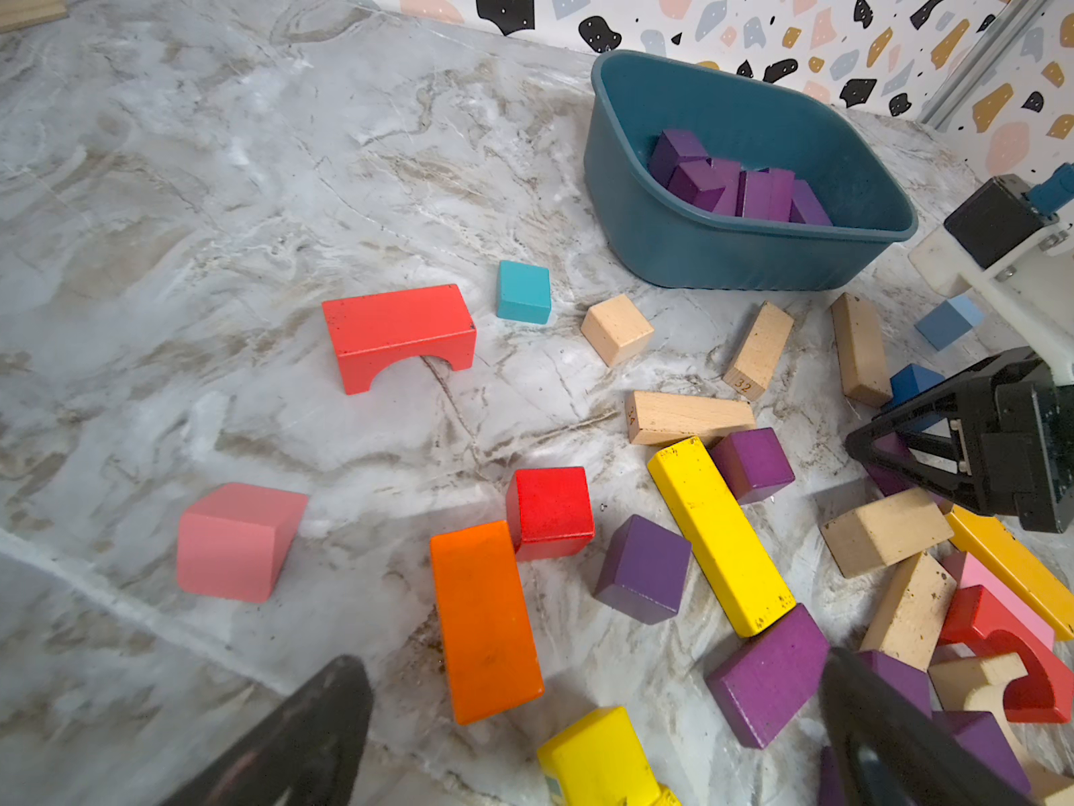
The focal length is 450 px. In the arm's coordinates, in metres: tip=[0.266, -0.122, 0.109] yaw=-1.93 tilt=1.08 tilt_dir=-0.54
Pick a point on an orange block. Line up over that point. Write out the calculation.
Orange block: at (489, 645)
Spot straight below the gripper: (534, 693)
Offset right in the image: about -0.016 m
Offset up in the image: about 0.013 m
Image right, in the arm's axes = (cos(yaw), sin(yaw)) = (cos(-1.93), sin(-1.93)) = (-0.352, -0.936)
Image up, in the arm's axes = (-sin(yaw), cos(yaw)) = (0.936, -0.352)
Move = offset right * image right + offset up * image up = -0.016 * (-0.352, -0.936) + 0.013 * (0.936, -0.352) = (0.018, 0.010) m
Target = tip + move = (0.266, -0.122) + (0.018, 0.010) = (0.284, -0.112) m
Length of the move = sqrt(0.018^2 + 0.010^2) = 0.021 m
Lined up before the move (within 0.02 m)? 0.021 >= 0.02, so no
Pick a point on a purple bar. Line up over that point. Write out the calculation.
Purple bar: at (761, 686)
Spot straight below the gripper: (534, 693)
Offset right in the image: about 0.099 m
Offset up in the image: about 0.005 m
Image right, in the arm's axes = (cos(yaw), sin(yaw)) = (cos(-1.93), sin(-1.93)) = (-0.352, -0.936)
Image up, in the arm's axes = (-sin(yaw), cos(yaw)) = (0.936, -0.352)
Move = offset right * image right + offset up * image up = 0.099 * (-0.352, -0.936) + 0.005 * (0.936, -0.352) = (-0.030, -0.094) m
Target = tip + move = (0.266, -0.122) + (-0.030, -0.094) = (0.236, -0.216) m
Length of the move = sqrt((-0.030)^2 + (-0.094)^2) = 0.099 m
Lined up before the move (within 0.02 m)? 0.099 >= 0.02, so no
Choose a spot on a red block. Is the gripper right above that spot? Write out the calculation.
Red block: at (395, 326)
Spot straight below the gripper: (534, 693)
Offset right in the image: about -0.070 m
Offset up in the image: about 0.126 m
Image right, in the arm's axes = (cos(yaw), sin(yaw)) = (cos(-1.93), sin(-1.93)) = (-0.352, -0.936)
Image up, in the arm's axes = (-sin(yaw), cos(yaw)) = (0.936, -0.352)
Move = offset right * image right + offset up * image up = -0.070 * (-0.352, -0.936) + 0.126 * (0.936, -0.352) = (0.143, 0.021) m
Target = tip + move = (0.266, -0.122) + (0.143, 0.021) = (0.409, -0.101) m
Length of the move = sqrt(0.143^2 + 0.021^2) = 0.145 m
Lined up (within 0.02 m)? 0.145 >= 0.02, so no
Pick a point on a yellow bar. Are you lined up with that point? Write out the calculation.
Yellow bar: at (748, 586)
Spot straight below the gripper: (534, 693)
Offset right in the image: about 0.098 m
Offset up in the image: about 0.042 m
Image right, in the arm's axes = (cos(yaw), sin(yaw)) = (cos(-1.93), sin(-1.93)) = (-0.352, -0.936)
Image up, in the arm's axes = (-sin(yaw), cos(yaw)) = (0.936, -0.352)
Move = offset right * image right + offset up * image up = 0.098 * (-0.352, -0.936) + 0.042 * (0.936, -0.352) = (0.005, -0.107) m
Target = tip + move = (0.266, -0.122) + (0.005, -0.107) = (0.271, -0.229) m
Length of the move = sqrt(0.005^2 + (-0.107)^2) = 0.107 m
Lined up (within 0.02 m)? 0.107 >= 0.02, so no
